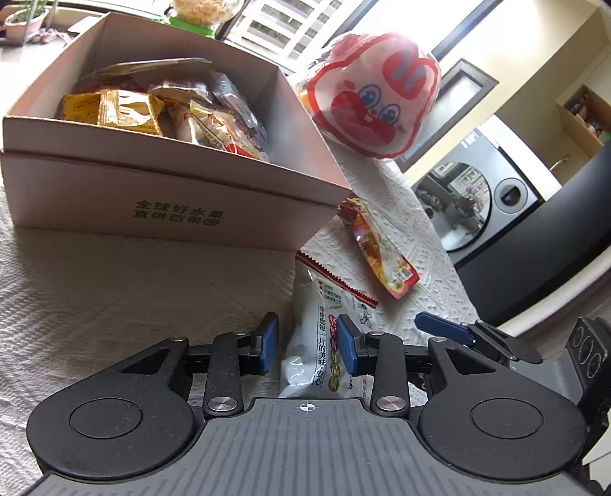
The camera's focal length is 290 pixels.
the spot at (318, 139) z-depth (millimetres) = 201
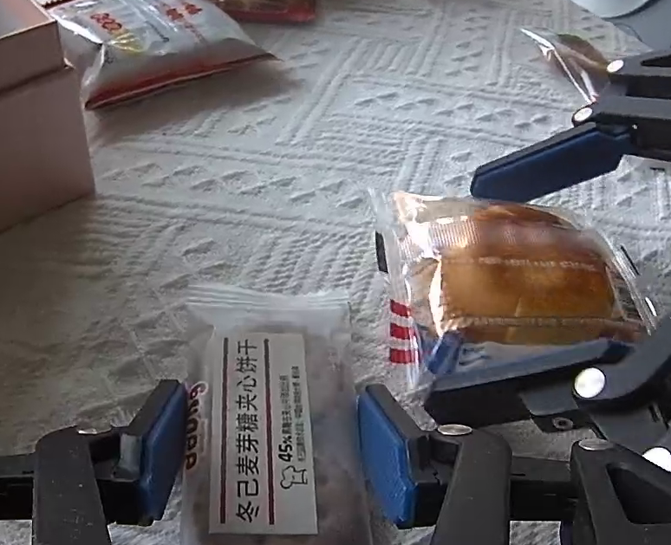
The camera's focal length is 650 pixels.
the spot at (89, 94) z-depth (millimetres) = 235
